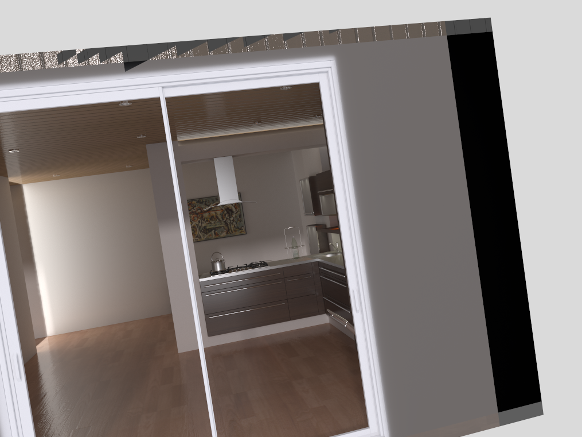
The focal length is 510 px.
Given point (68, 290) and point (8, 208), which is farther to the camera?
point (68, 290)

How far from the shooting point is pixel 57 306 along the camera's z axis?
898 centimetres

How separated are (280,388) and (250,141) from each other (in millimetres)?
3302

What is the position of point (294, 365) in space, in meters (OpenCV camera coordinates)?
(0.04, 1.55, 5.37)

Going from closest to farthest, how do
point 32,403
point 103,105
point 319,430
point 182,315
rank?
point 319,430, point 103,105, point 32,403, point 182,315

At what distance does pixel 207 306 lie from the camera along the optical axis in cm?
655

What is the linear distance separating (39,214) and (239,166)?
11.9ft

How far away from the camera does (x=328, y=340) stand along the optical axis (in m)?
6.10

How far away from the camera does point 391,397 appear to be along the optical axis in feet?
11.4

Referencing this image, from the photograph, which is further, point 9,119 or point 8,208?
point 8,208

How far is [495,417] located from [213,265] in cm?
399

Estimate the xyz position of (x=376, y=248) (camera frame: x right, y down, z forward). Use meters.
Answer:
(0.58, 0.21, 3.45)

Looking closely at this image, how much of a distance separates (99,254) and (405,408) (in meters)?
7.07

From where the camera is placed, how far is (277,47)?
3.31 metres

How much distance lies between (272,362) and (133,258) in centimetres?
462

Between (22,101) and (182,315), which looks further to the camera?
(182,315)

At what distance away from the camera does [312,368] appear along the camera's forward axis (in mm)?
5190

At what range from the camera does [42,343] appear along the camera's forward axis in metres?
8.39

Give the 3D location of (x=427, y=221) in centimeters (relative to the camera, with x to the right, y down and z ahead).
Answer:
(95, 2, 353)

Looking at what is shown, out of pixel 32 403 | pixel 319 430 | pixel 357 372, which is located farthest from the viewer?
pixel 32 403

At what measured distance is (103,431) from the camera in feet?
14.3

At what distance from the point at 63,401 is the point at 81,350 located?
90.9 inches

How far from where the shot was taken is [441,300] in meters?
3.55
